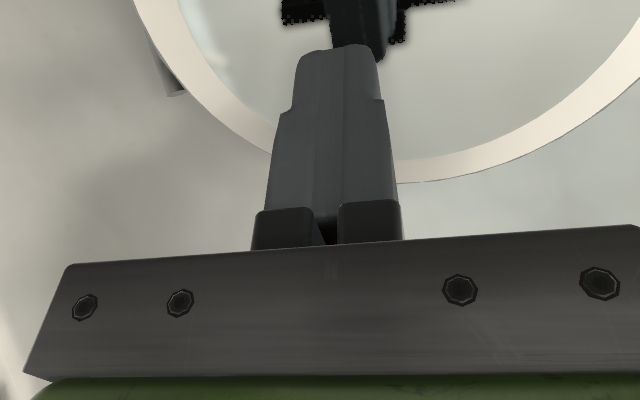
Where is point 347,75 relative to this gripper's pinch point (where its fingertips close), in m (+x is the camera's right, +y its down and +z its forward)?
(-0.001, -0.001, -0.024)

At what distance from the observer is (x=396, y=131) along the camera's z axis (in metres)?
0.166

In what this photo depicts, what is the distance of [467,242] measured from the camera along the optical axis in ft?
0.215

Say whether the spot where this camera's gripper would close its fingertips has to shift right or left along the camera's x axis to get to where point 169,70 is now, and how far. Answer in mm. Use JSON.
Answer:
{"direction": "left", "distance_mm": 64}

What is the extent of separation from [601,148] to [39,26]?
1.153 feet

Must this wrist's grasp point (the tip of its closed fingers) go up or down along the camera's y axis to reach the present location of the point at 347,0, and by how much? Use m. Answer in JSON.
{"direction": "up", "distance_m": 0.030}

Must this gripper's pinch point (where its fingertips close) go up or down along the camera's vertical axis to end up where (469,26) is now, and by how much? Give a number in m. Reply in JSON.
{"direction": "up", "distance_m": 0.023}

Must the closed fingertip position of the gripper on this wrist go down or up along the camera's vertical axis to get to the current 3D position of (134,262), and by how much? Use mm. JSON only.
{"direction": "down", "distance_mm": 40}

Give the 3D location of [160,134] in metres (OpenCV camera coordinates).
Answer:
(-0.082, -0.034, 0.225)

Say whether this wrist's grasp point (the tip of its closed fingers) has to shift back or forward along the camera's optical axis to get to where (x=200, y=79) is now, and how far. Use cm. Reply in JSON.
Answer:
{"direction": "forward", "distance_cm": 2.8}

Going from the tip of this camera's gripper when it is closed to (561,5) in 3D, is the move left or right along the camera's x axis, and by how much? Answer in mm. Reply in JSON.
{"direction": "right", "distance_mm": 61}

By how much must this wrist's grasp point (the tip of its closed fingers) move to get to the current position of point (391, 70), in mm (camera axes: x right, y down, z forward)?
(16, -14, 18)

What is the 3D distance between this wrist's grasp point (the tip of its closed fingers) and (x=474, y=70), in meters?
0.047

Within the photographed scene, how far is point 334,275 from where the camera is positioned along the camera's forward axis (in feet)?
0.221

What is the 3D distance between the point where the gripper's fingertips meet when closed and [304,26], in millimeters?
29

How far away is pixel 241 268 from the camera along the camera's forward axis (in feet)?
0.235

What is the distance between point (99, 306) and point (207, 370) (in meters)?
0.024

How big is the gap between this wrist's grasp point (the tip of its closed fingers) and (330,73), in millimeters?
22

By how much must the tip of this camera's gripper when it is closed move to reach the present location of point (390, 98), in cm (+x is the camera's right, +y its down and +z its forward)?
(1.7, -0.7, 2.6)
